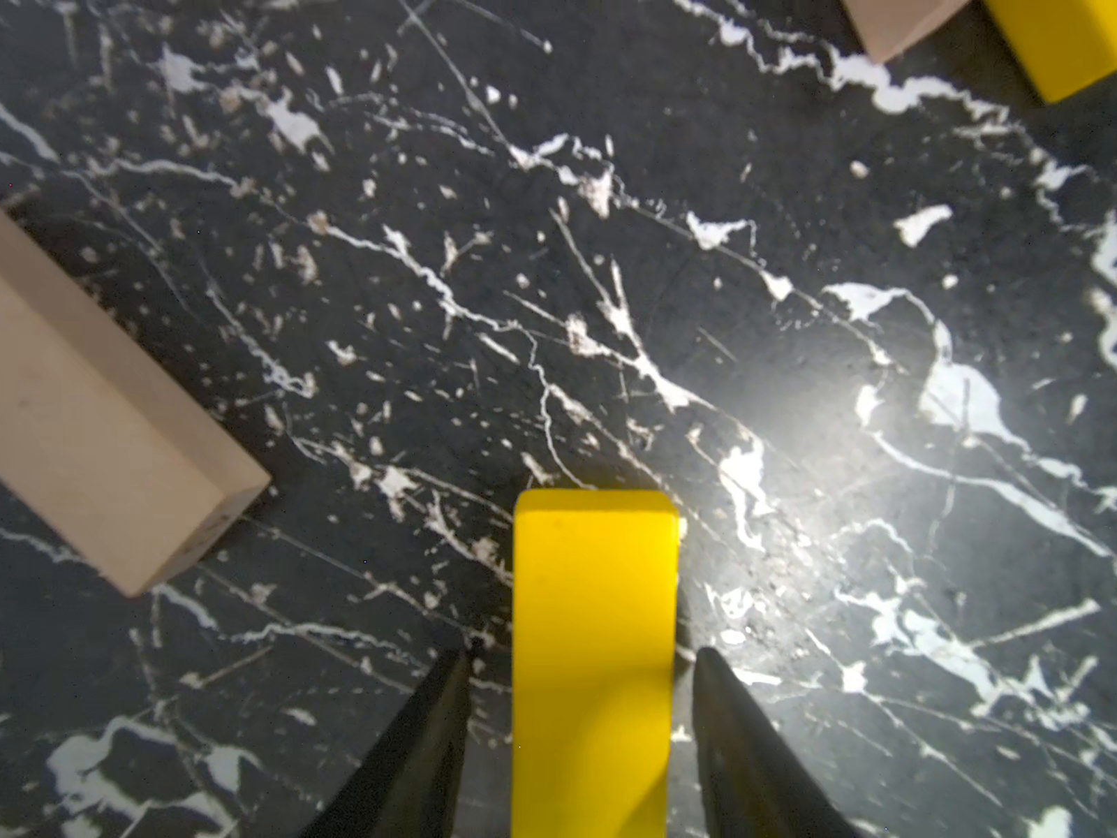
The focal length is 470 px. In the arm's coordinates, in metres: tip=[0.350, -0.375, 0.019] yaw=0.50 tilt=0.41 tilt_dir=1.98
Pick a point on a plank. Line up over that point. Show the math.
Plank: pixel (591, 616)
Going straight down, the gripper lands at: (585, 672)
Offset right in the picture ~ 0.001 m
Offset up in the picture ~ 0.020 m
Picture right, in the arm's axes = (cos(yaw), sin(yaw)) = (cos(0.50), sin(0.50)) = (0.878, 0.479)
Picture up, in the arm's axes = (-sin(yaw), cos(yaw)) = (-0.479, 0.878)
Move = offset right * picture right + offset up * picture up = 0.001 * (0.878, 0.479) + 0.020 * (-0.479, 0.878) = (-0.009, 0.018) m
Target = tip + move = (0.350, -0.375) + (-0.009, 0.018) = (0.341, -0.357) m
Length of the move = sqrt((-0.009)**2 + 0.018**2) = 0.02012 m
Lined up to begin with (within 0.02 m)? 0.02012 >= 0.02, so no
